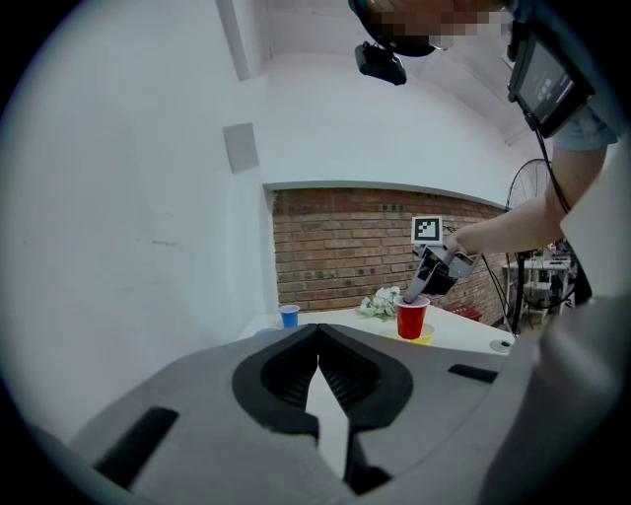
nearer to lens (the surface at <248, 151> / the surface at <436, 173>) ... The surface at <248, 151>.
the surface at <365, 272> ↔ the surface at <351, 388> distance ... 0.878 m.
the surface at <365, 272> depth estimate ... 0.894 m.
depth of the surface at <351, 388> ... 0.066 m.
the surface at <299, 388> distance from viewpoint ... 0.078 m.
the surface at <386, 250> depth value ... 0.915 m.
